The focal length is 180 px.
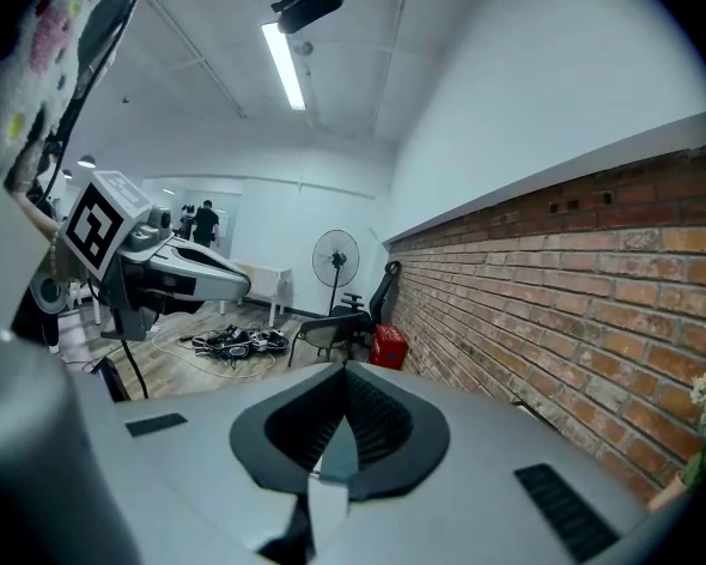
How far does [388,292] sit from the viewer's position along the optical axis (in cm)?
236.2

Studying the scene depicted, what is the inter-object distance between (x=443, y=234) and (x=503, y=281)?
652 millimetres

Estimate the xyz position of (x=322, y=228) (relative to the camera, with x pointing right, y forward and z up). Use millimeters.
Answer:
(-485, 2792, 869)

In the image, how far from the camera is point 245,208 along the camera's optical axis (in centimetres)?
269.0

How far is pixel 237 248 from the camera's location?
278.7 centimetres

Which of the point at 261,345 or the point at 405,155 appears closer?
the point at 261,345

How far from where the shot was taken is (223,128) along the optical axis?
2367 millimetres

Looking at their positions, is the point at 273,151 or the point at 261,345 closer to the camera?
the point at 261,345

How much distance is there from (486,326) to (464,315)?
6.18 inches

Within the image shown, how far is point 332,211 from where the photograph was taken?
2767 millimetres

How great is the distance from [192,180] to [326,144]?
286.2 cm

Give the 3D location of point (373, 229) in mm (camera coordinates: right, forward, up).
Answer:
(339, 2834, 855)

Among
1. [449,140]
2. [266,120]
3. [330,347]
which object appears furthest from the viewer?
[266,120]

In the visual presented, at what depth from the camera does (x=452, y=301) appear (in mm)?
941

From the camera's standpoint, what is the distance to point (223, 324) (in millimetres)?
1960

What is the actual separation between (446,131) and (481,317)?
1.197m

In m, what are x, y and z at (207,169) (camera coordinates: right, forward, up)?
(-2.722, 2.485, 2.111)

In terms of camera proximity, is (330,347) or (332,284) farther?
(332,284)

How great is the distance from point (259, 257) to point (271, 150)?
1.908 m

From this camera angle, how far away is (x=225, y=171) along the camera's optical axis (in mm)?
2532

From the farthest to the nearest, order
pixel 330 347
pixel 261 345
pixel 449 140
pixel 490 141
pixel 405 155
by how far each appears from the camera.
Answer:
1. pixel 405 155
2. pixel 261 345
3. pixel 330 347
4. pixel 449 140
5. pixel 490 141

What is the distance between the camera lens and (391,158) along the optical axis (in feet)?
8.841

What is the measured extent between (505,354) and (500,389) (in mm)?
126
